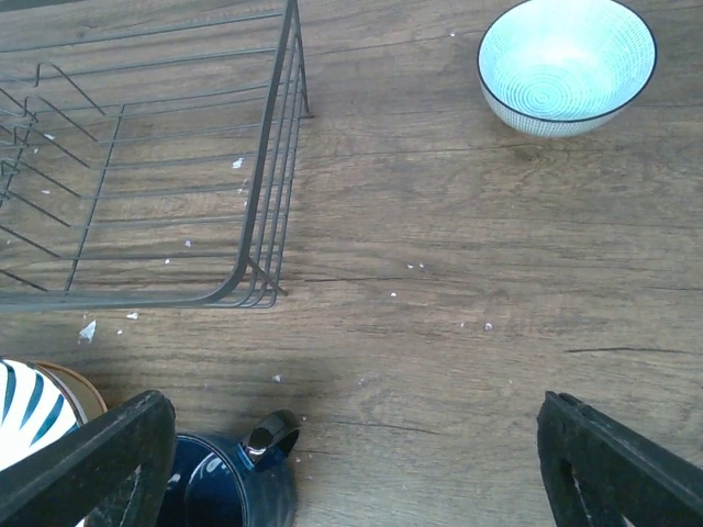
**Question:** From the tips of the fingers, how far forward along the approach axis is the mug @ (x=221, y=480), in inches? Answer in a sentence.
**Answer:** The forward offset of the mug @ (x=221, y=480) from the gripper's fingertips along the tool axis is 4.5 in.

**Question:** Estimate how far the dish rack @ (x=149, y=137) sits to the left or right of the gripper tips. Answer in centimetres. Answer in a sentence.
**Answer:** Measured left/right from the fingertips, the dish rack @ (x=149, y=137) sits 20.4 cm left.

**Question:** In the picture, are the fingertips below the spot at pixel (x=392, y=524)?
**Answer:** No.

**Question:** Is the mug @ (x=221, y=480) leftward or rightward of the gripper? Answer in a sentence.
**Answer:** In this image, the mug @ (x=221, y=480) sits on the gripper's left.

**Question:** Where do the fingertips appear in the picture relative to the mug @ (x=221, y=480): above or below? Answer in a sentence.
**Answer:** In the picture, the fingertips are above the mug @ (x=221, y=480).

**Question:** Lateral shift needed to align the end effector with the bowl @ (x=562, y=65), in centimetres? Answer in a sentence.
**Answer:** With respect to the gripper tips, the lateral displacement of the bowl @ (x=562, y=65) is 15.9 cm right.

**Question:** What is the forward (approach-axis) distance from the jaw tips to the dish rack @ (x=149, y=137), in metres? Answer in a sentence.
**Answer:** Along the gripper's pointing direction, the dish rack @ (x=149, y=137) lies ahead of the fingertips by 0.360 m.

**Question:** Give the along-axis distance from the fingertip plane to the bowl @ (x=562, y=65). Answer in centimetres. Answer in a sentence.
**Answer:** In the pointing direction, the distance still to close between the jaws and the bowl @ (x=562, y=65) is 29.1 cm.

